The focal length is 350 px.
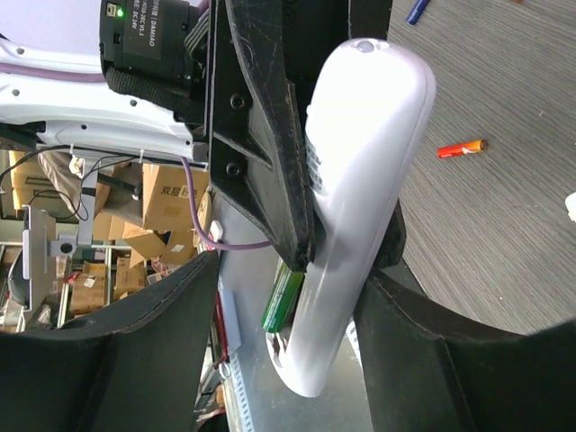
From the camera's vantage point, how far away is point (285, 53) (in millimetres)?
149

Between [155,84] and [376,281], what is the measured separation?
0.618 ft

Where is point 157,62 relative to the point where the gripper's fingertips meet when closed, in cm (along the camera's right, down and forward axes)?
(-7.5, -10.8, 5.6)

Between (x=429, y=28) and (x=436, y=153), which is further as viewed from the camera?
(x=429, y=28)

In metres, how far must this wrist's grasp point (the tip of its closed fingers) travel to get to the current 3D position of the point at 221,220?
0.739

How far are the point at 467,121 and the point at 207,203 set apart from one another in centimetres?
71.8

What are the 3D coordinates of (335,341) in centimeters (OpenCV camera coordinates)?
(1.7, 4.8, 13.3)

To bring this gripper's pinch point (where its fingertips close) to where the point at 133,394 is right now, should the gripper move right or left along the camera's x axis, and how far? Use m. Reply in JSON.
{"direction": "left", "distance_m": 0.027}

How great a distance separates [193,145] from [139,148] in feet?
0.928

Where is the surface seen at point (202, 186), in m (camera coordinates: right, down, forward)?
(-0.231, -0.078, 0.943)

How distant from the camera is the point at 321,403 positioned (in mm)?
464

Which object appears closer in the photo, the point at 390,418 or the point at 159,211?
the point at 390,418

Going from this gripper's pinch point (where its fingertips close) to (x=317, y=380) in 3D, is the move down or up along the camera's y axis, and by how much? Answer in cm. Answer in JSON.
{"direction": "down", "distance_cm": 5.0}

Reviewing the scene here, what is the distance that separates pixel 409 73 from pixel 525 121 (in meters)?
0.246

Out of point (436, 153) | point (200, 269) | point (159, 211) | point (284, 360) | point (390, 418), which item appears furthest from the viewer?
point (159, 211)

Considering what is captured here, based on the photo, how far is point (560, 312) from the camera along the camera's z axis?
0.787 ft

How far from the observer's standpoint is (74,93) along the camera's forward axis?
29.1 centimetres

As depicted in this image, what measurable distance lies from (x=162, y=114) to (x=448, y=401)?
0.295m

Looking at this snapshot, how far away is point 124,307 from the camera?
0.083m

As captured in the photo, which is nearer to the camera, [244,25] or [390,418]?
[390,418]

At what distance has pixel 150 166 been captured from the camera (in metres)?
0.996

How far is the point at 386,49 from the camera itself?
8.7 centimetres

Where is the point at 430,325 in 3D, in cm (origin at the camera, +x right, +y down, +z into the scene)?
(2.9, 2.2, 7.1)

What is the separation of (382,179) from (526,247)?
22.9 cm

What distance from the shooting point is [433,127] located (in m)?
0.344

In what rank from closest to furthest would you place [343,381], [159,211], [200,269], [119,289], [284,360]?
[200,269], [284,360], [343,381], [159,211], [119,289]

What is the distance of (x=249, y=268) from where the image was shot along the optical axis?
2.291 ft
